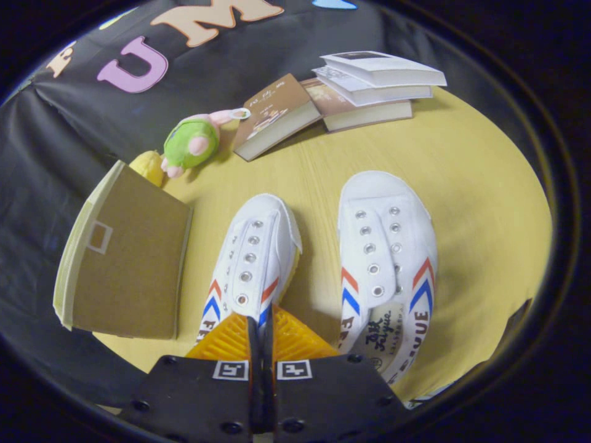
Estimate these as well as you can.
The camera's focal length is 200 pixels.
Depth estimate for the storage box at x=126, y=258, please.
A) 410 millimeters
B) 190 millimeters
B
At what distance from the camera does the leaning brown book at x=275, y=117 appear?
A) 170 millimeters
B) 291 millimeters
B
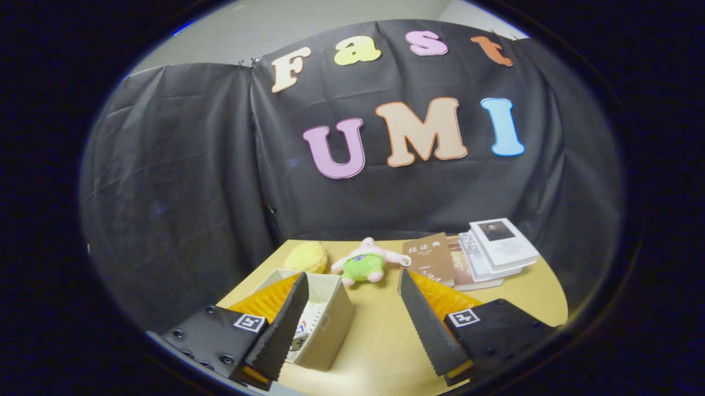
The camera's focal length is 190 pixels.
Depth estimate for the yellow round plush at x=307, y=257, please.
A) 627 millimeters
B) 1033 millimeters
A
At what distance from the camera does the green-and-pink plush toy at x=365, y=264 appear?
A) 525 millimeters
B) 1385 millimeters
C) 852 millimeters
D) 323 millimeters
A
